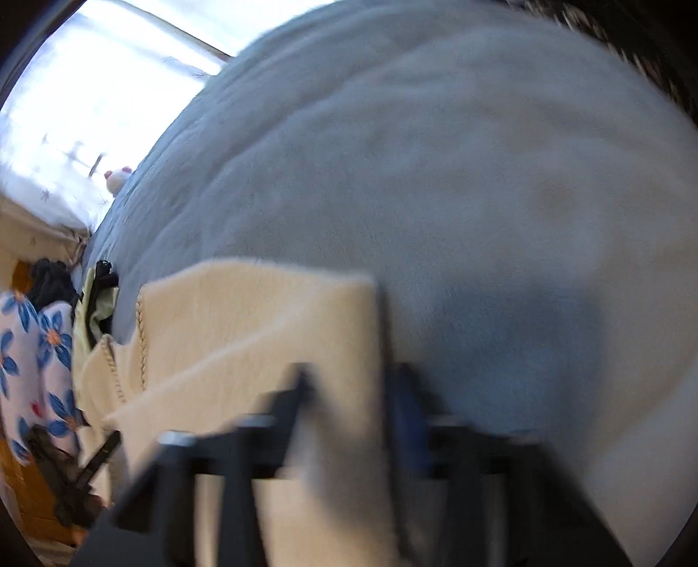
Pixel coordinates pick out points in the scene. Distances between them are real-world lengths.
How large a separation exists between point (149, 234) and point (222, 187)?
19.1 centimetres

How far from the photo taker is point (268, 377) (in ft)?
0.420

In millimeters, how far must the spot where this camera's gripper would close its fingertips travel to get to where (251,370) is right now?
55

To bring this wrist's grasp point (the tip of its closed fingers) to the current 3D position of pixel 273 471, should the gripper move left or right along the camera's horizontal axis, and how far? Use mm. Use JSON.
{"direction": "left", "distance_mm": 23}

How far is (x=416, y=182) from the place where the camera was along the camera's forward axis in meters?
0.137

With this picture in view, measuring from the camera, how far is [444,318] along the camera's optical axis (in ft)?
0.367

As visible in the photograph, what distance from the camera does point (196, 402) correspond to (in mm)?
150

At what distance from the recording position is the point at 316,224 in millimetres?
161

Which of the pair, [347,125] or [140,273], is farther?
[140,273]

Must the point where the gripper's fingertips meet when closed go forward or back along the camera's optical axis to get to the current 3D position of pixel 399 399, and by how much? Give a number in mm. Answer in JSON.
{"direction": "back", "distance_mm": 39}

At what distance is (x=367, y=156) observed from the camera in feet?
0.522

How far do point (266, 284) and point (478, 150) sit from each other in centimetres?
14.8

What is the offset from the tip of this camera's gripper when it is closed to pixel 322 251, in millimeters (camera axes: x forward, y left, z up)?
(24, 17, 66)

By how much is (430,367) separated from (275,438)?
69mm

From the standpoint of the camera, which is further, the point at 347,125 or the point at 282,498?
the point at 347,125

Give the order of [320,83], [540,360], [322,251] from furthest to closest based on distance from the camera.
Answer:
1. [320,83]
2. [322,251]
3. [540,360]

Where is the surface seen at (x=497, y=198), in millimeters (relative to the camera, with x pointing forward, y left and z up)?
(112, -74, 51)

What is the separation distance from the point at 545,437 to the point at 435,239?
10.4 centimetres

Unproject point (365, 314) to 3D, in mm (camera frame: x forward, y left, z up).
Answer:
(118, -7, -6)

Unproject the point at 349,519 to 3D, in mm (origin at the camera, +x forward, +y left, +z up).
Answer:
(89, 0, -96)

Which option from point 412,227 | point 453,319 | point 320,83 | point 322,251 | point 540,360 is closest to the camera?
point 540,360

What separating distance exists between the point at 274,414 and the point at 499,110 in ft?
0.682

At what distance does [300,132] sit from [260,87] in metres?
0.210

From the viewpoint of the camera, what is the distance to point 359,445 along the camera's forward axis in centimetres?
10.1

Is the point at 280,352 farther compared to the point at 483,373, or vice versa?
the point at 280,352

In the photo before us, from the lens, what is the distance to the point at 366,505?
91 millimetres

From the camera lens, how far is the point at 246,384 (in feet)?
0.438
